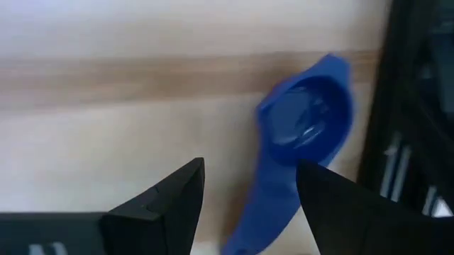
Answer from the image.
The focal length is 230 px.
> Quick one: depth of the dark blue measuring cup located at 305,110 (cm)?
15 cm
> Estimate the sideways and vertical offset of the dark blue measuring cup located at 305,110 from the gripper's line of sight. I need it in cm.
4 cm to the right and 2 cm up
